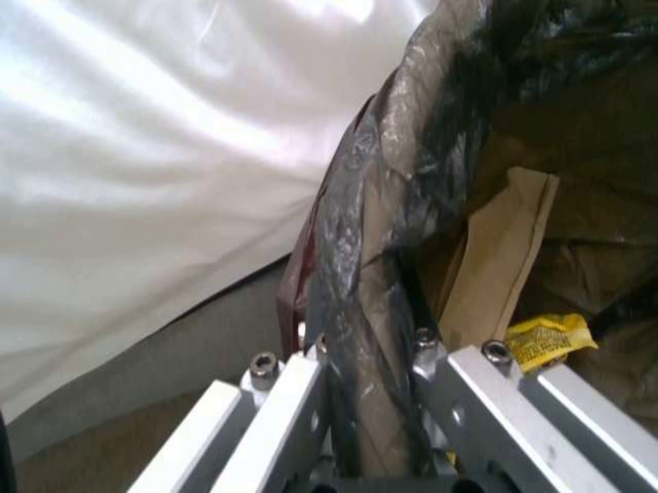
Distance, the point at (193, 235) to the point at (495, 409), in centimeters? Round it. Just the number.

26

What's the depth to the point at (189, 300), in centimeters? Round it. Just the number.

33

Estimate the distance between the camera and the point at (135, 274). [centimeters] Round it. Just the number.

28

How far would I have to move to get from the point at (501, 87) to the point at (148, 238) in a straight line, in centimeters? Round it. Just the number.

26

